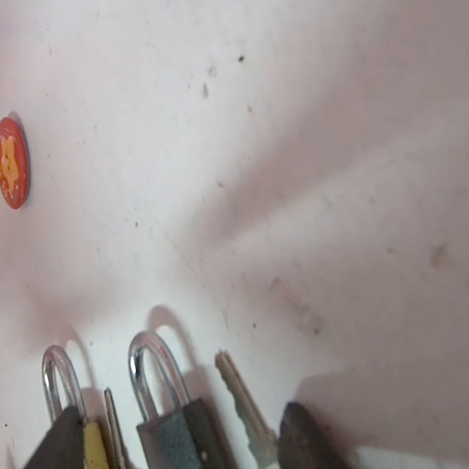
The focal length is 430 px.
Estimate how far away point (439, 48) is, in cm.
6.6
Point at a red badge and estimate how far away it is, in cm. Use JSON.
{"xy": [8, 145], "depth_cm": 24.8}
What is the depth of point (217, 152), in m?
0.110
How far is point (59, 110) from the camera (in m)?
0.195
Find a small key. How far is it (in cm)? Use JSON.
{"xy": [262, 438], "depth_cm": 10.5}
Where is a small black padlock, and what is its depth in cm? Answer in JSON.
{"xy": [184, 449], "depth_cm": 11.4}
